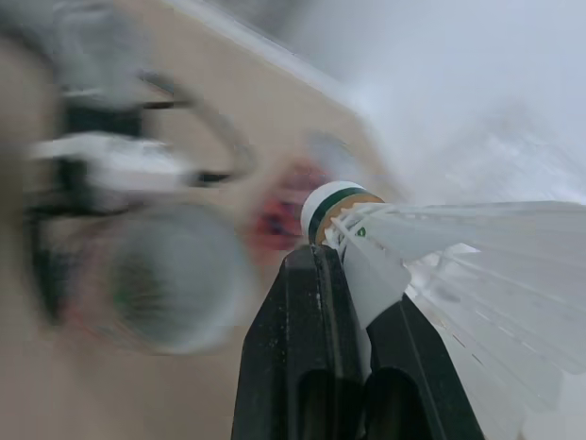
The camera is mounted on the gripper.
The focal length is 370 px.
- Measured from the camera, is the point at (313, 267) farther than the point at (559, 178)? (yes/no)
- no
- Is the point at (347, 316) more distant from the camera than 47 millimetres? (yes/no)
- yes
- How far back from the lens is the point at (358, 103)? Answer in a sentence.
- The point at (358, 103) has a depth from the camera of 881 millimetres.
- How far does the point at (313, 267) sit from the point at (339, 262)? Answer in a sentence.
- The real-world distance between the point at (339, 262) and the point at (313, 267) is approximately 6 millimetres.
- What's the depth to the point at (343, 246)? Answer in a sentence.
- The point at (343, 246) sits 85 millimetres from the camera.
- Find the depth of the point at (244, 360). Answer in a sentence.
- The depth at the point at (244, 360) is 61 millimetres.
